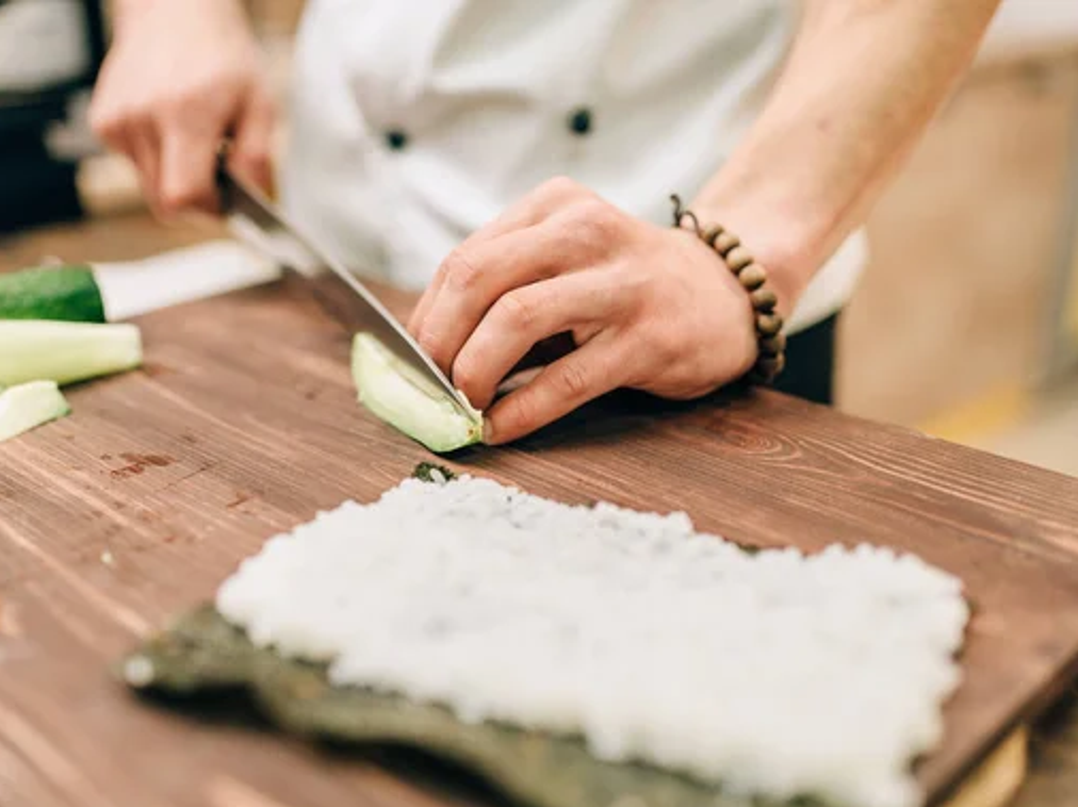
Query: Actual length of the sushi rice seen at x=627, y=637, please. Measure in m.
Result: 0.178 m.
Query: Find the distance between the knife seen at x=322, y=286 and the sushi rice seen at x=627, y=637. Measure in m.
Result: 0.272 m.
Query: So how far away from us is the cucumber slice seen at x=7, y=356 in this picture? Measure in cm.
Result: 58.5 cm.
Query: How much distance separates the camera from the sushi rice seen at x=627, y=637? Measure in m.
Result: 0.409 m.
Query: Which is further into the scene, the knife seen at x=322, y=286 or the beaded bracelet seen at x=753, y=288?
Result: The knife.
